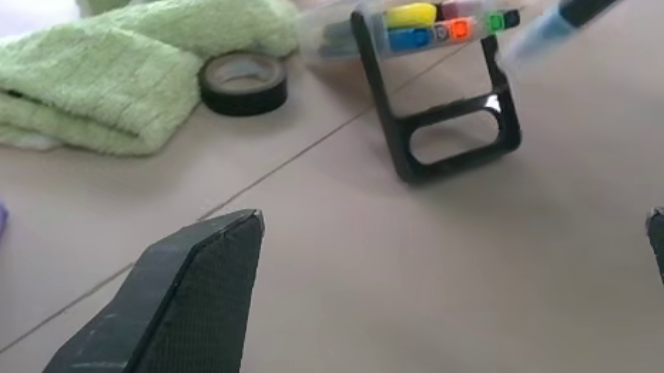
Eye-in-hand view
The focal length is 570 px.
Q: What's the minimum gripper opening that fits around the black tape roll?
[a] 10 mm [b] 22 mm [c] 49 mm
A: [c]
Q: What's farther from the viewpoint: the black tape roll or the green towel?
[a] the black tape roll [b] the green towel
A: [a]
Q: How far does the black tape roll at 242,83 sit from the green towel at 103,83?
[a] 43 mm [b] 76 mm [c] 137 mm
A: [b]
